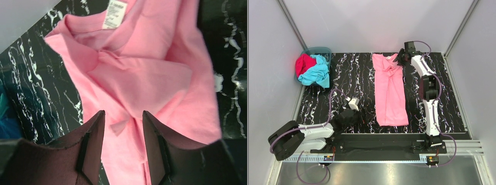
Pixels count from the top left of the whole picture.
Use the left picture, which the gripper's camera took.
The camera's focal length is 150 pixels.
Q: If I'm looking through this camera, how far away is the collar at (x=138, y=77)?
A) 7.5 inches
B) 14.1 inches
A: A
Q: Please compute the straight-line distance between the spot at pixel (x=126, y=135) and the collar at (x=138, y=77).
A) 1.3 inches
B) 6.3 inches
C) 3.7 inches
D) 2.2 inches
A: C
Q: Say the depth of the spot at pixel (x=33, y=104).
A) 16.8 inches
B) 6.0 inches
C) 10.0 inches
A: A
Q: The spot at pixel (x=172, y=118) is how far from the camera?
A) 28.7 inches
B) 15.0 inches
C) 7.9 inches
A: C
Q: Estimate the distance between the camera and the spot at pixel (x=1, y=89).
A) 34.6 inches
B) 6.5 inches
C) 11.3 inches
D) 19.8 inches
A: D
